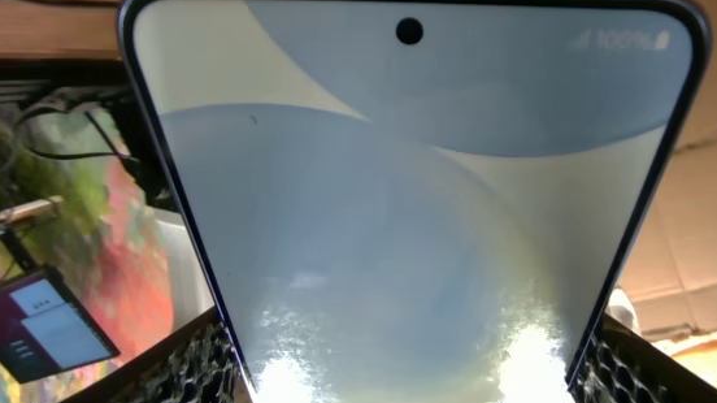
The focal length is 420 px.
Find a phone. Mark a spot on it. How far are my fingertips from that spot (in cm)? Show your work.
Where the fingertips would meet: at (411, 328), depth ≈ 9.5 cm
Phone: at (416, 126), depth ≈ 6.2 cm
Ahead = object depth − fingertip depth = 6.2 − 9.5 = -3.3 cm
Right of the fingertips ≈ 0.1 cm
Down from the fingertips ≈ -4.1 cm
Distance = √(ahead² + right² + down²) = √((-3.3)² + 0.1² + (-4.1)²) = 5.3 cm
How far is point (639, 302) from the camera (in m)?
0.955
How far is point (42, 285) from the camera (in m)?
1.178
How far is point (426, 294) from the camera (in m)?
0.080
